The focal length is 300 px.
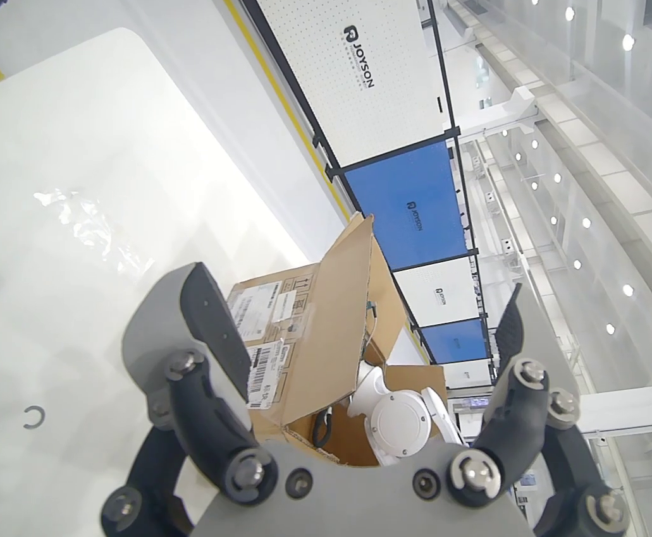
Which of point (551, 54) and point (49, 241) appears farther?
point (551, 54)

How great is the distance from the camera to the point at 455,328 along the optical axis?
4.345 meters

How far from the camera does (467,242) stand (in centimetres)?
313.3

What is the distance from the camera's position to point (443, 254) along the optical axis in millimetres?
3291

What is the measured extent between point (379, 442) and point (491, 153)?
8.709 m

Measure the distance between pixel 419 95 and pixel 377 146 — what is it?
1.645 ft

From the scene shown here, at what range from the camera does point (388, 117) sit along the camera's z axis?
2318 mm

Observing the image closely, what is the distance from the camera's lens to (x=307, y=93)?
7.507 feet

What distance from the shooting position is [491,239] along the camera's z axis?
21.201ft

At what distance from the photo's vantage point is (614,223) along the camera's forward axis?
4.762m

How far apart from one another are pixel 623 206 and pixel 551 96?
2973mm

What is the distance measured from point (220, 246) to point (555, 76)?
8268mm

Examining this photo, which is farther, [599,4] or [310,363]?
[599,4]

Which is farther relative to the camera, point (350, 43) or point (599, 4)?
point (599, 4)

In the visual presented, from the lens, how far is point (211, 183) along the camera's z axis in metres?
0.522

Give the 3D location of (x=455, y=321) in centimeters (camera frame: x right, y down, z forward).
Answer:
(190.1, 78.8, 423.2)

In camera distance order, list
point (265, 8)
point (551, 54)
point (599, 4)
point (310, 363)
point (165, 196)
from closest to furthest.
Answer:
1. point (310, 363)
2. point (165, 196)
3. point (265, 8)
4. point (599, 4)
5. point (551, 54)

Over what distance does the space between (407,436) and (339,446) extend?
222 millimetres

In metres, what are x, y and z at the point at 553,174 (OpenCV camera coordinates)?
(4.932, -2.074, 5.933)

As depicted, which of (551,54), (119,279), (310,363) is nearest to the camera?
(310,363)

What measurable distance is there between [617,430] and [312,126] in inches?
247.16

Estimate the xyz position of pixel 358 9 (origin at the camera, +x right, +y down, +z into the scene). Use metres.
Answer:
(0.193, -1.641, 1.850)

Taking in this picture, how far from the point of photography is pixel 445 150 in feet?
7.979
